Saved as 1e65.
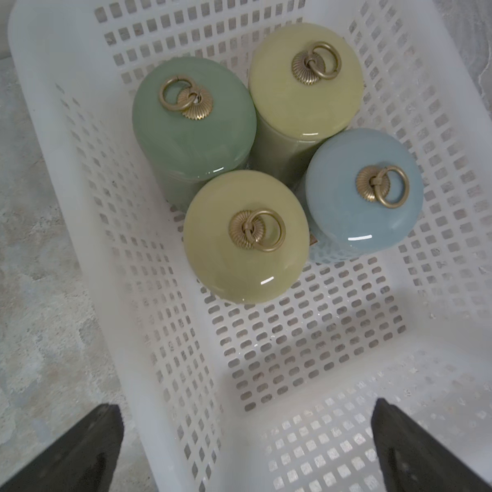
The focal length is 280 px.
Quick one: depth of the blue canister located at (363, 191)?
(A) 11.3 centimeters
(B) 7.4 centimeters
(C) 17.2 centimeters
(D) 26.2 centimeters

(C)

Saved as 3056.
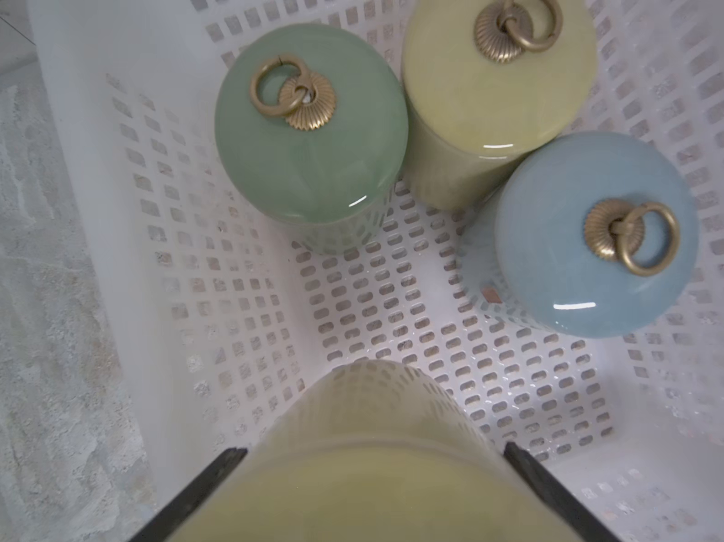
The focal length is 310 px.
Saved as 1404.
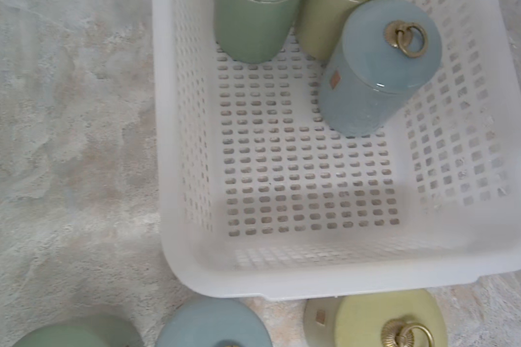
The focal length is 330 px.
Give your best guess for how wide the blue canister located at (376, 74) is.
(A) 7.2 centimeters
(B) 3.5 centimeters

(A)

